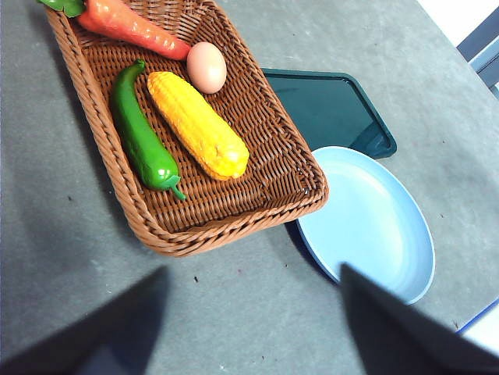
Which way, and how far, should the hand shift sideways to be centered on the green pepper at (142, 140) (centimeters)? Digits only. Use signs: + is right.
-9.8
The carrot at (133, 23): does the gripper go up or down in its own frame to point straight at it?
up
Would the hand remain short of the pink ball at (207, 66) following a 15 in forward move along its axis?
No.
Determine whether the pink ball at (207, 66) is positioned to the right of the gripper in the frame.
No.
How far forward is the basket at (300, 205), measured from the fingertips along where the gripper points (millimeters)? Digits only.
190
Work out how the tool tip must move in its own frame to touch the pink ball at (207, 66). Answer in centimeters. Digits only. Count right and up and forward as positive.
(-5.3, 6.0, 30.1)
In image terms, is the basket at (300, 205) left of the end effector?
No.
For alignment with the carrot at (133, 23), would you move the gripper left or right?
left
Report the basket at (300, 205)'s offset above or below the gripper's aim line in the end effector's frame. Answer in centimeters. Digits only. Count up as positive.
-5.6
